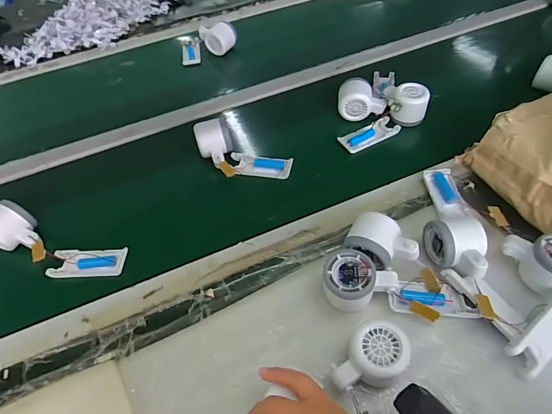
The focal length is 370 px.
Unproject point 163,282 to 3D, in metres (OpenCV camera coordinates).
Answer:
(-0.147, 0.099, 0.487)

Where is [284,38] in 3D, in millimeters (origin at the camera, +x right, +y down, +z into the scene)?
(20, -411, 905)

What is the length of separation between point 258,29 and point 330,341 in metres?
0.781

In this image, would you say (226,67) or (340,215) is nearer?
(340,215)

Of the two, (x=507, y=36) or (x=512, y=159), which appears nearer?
(x=512, y=159)

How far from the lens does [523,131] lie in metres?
0.507

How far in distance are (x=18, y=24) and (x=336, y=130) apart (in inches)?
37.74

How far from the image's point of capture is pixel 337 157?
627 mm

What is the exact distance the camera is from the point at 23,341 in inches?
17.68

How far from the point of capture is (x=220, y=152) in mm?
602

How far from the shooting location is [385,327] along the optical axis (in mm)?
377

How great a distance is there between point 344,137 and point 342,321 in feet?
1.045

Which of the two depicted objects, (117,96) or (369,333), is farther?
(117,96)

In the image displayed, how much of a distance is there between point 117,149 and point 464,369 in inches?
24.43

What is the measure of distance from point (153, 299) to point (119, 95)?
0.497 metres

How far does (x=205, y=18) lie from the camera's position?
3.138 ft

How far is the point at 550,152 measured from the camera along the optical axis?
0.476 meters

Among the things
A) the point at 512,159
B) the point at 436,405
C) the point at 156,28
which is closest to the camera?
the point at 436,405

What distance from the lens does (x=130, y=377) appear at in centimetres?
41.0

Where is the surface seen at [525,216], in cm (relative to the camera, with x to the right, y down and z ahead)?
(32.6, 1.3, 48.6)

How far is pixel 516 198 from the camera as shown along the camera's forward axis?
0.491 meters

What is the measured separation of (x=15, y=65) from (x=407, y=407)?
1.040 metres

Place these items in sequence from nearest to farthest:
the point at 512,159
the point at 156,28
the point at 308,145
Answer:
the point at 512,159
the point at 308,145
the point at 156,28
